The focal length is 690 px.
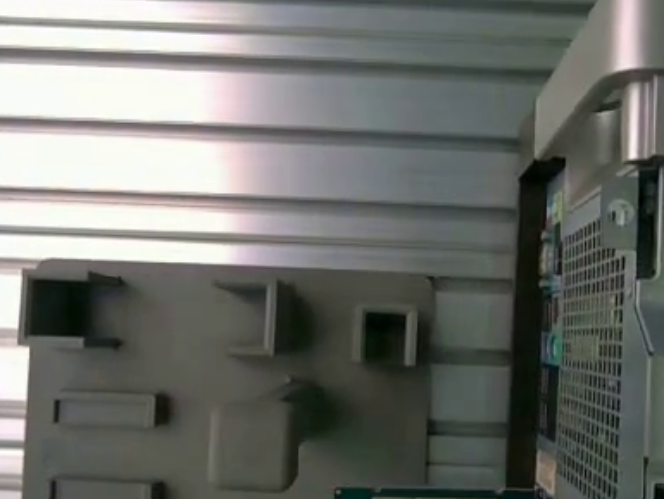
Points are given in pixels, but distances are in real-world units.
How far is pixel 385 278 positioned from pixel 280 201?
7.4 cm

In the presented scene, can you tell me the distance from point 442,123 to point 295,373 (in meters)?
0.161

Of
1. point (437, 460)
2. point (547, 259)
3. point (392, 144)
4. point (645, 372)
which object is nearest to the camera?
point (645, 372)

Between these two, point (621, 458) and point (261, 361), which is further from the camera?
point (261, 361)

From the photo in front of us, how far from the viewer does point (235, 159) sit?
1.298 ft

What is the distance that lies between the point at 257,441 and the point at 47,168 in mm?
245

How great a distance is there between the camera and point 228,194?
0.394 metres

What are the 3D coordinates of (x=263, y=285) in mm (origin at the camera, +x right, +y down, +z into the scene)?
(-33, 18, 341)

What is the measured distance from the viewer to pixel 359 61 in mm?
398

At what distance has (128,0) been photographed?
41.2 centimetres

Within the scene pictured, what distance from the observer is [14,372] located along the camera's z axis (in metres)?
0.390

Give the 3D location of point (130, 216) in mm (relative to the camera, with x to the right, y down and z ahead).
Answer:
(-112, -18, 397)

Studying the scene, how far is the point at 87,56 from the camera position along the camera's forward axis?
0.411 m

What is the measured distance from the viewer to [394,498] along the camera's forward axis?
0.508ft

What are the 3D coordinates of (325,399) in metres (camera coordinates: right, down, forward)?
(-0.004, 0.081, 0.368)

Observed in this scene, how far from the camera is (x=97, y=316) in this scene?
38.3cm

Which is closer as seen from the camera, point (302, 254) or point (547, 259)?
point (547, 259)

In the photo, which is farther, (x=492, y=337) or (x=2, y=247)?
(x=2, y=247)

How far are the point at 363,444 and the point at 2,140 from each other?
0.868 ft

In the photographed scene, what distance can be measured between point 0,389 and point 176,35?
0.221 meters

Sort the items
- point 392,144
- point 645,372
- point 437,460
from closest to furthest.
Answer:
point 645,372
point 437,460
point 392,144

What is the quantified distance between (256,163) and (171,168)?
0.048 meters

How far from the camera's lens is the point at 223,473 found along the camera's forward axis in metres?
0.229
